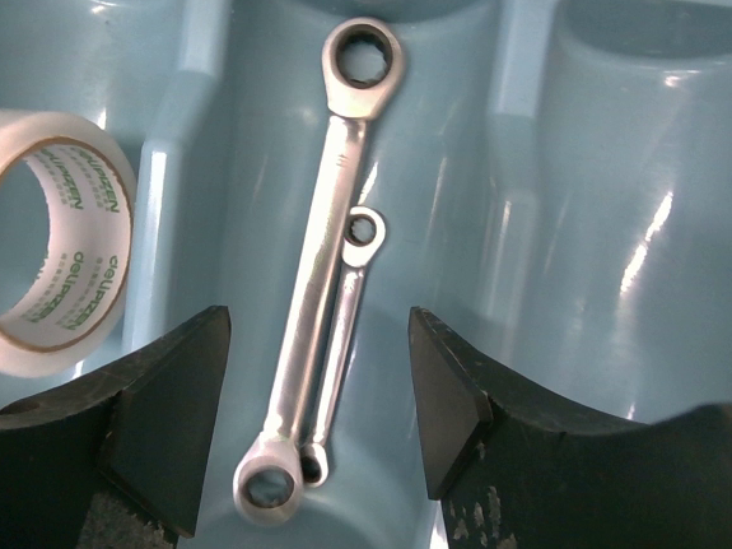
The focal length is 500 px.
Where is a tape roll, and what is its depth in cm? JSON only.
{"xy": [71, 308], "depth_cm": 21.5}
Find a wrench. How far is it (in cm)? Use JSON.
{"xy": [269, 484], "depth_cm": 23.9}
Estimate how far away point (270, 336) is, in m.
0.236
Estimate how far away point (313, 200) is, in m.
0.227
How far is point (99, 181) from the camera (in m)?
0.216
